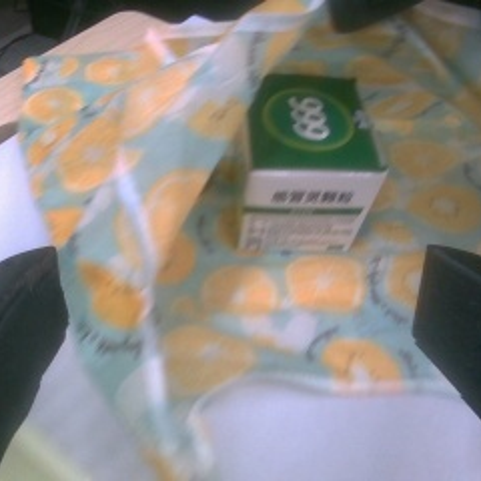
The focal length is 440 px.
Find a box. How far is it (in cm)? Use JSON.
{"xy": [315, 167], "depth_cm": 23.2}
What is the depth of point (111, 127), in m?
0.341
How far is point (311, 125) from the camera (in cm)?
24.8
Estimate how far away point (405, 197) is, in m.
0.304
